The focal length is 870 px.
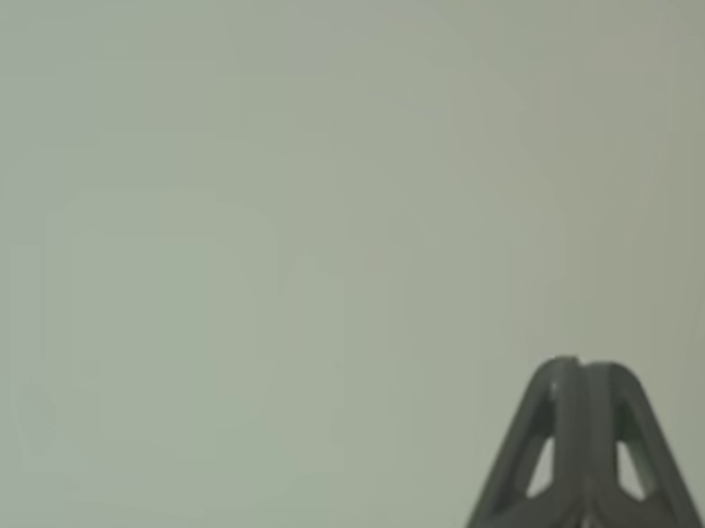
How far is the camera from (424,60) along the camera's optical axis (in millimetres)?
688

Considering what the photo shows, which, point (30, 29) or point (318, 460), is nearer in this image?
point (30, 29)

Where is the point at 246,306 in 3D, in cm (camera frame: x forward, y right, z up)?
(80.2, -8.9, -3.8)

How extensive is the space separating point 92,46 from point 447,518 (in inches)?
21.67

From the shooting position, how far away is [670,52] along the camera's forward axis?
0.660 metres

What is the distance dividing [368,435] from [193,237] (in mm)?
255

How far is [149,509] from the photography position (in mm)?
920

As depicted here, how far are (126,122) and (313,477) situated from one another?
384mm

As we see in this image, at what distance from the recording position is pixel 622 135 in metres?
0.698

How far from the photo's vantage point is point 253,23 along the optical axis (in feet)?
2.256

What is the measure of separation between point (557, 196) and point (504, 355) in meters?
0.169

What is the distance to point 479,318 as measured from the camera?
794 millimetres

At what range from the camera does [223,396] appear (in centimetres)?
84.8

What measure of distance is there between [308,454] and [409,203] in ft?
0.944

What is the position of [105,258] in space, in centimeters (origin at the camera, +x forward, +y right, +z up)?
(78.6, -19.9, 0.3)

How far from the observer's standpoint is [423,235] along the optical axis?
759 mm

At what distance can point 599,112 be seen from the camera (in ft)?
2.264

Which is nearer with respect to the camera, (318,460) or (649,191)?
(649,191)

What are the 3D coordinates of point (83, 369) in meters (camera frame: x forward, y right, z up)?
(0.839, -0.232, -0.096)

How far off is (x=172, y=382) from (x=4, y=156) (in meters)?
0.237
